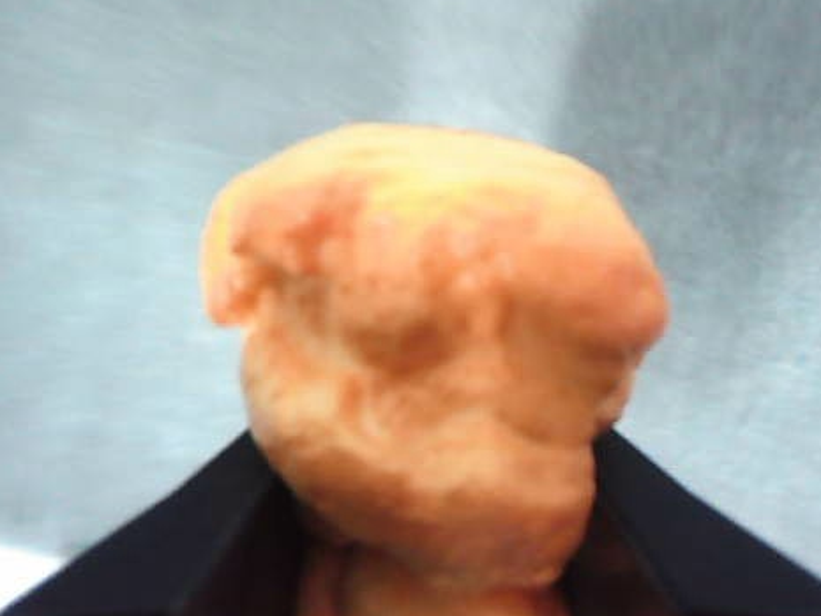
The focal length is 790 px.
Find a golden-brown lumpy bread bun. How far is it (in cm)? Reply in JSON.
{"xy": [447, 293], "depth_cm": 7.4}
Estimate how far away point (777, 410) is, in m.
0.206
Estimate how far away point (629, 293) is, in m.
0.076
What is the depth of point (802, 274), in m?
0.202
